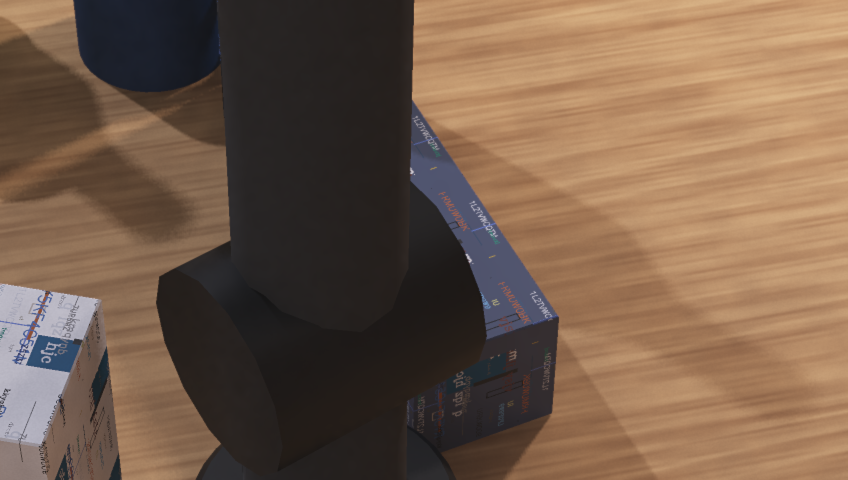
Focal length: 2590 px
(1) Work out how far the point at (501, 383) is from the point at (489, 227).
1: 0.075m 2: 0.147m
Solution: 1
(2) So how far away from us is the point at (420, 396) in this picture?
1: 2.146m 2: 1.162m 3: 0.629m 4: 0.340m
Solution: 2
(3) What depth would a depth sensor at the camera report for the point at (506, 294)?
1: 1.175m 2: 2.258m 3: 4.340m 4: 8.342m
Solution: 1
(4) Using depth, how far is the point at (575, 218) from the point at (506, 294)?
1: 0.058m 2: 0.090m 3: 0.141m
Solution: 3
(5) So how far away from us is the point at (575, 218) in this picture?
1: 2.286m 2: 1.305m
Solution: 2
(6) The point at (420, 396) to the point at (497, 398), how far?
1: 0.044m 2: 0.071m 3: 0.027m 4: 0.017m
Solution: 1
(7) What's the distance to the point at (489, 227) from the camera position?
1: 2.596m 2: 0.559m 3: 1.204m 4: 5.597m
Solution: 3
